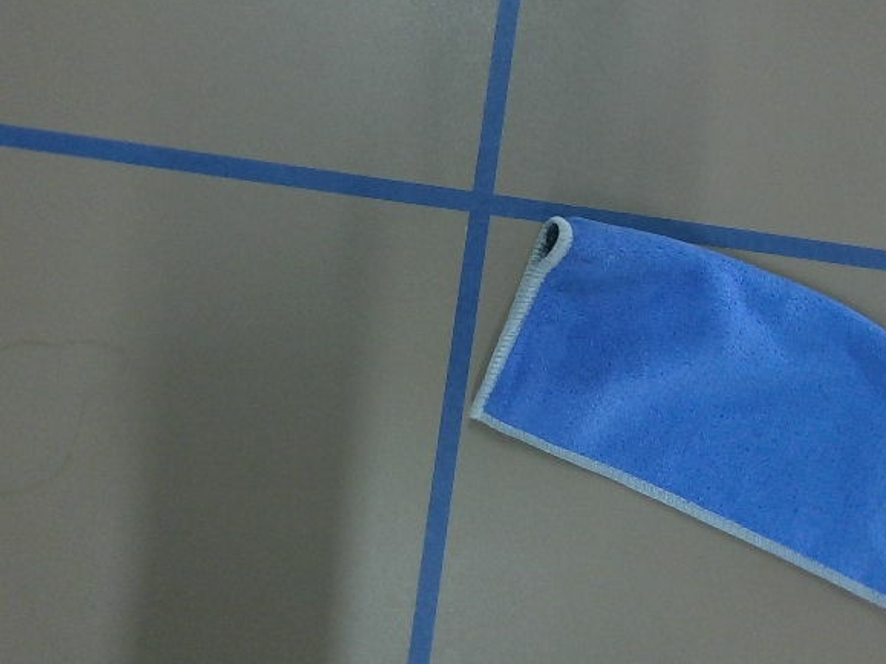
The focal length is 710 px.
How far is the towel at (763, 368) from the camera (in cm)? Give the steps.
True size ~ 12.2 cm
Endpoints: (691, 514), (804, 288)
Apparent size = sqrt((804 - 691)**2 + (514 - 288)**2) = 253 px
Depth = focal length * true size / apparent size = 710 * 12.2 / 253 = 34.2 cm
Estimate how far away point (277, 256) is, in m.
0.333
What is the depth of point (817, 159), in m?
0.352
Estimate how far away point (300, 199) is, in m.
0.334
